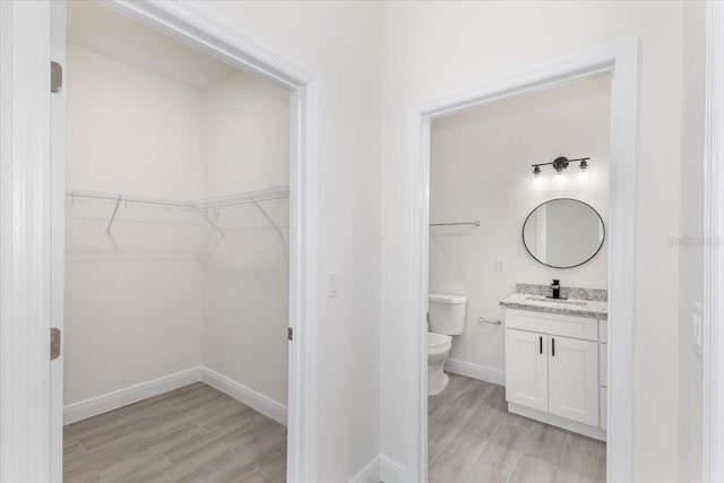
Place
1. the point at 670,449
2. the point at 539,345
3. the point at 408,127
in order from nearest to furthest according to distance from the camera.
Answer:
the point at 670,449 → the point at 408,127 → the point at 539,345

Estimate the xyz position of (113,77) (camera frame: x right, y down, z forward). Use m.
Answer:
(-1.93, -1.28, 2.64)

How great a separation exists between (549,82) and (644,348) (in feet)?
3.56

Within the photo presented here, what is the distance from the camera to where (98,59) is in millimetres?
2568

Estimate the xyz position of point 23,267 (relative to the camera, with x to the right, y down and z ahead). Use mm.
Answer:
(-816, 63, 816)

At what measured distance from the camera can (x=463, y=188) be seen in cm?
339

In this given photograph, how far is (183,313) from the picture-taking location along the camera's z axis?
3068 mm

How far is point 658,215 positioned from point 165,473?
2.70 m

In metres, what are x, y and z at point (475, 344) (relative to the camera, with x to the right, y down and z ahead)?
(1.10, 1.00, 3.29)

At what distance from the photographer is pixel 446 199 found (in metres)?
3.50

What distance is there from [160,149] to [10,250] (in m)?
2.43

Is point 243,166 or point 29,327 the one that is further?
point 243,166

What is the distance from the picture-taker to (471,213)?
10.9 feet

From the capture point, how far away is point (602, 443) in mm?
2248

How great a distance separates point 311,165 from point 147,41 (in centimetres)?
187

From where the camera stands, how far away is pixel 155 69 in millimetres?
2777

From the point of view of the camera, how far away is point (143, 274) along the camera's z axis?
282cm

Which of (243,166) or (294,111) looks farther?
(243,166)

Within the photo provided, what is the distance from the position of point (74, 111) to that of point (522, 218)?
3.64 metres

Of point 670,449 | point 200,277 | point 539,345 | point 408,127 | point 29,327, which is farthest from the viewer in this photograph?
point 200,277

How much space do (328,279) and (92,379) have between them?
2242 mm

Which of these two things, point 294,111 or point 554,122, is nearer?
point 294,111

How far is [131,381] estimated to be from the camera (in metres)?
2.75
